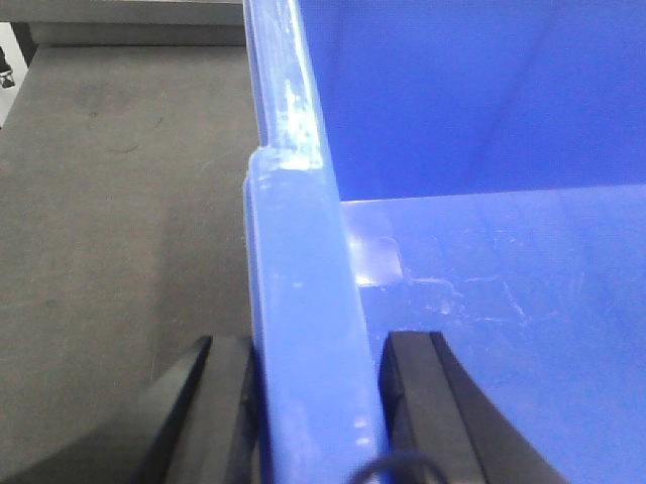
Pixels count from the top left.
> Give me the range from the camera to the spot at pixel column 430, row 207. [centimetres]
34.6 centimetres
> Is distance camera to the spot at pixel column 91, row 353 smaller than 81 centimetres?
Yes
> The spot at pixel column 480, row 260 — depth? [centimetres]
31.2 centimetres
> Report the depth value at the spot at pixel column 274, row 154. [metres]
0.115 metres
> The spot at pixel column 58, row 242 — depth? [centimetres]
56.3 centimetres
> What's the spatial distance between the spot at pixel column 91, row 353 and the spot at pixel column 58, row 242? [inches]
6.2 inches
